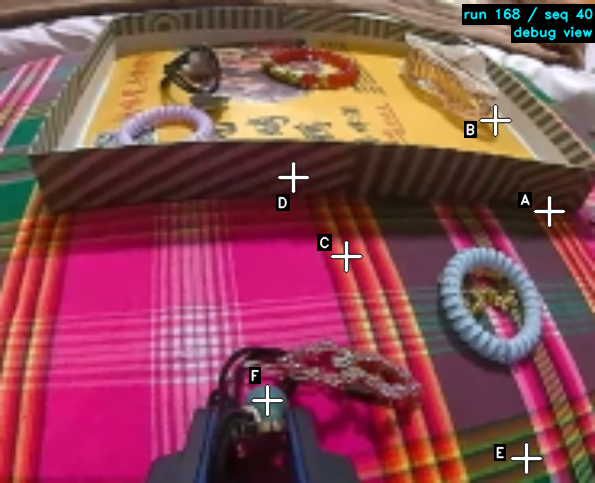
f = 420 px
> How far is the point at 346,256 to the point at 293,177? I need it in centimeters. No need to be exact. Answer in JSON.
{"result_cm": 4}
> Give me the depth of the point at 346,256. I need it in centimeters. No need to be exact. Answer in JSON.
{"result_cm": 18}
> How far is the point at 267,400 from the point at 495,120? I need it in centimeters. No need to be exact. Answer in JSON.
{"result_cm": 30}
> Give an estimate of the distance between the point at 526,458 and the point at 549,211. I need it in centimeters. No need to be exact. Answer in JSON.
{"result_cm": 17}
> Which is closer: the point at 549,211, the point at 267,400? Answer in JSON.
{"result": "point at 267,400"}
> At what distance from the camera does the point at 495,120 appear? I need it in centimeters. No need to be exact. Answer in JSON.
{"result_cm": 31}
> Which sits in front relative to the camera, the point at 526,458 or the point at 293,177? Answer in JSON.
{"result": "point at 526,458"}
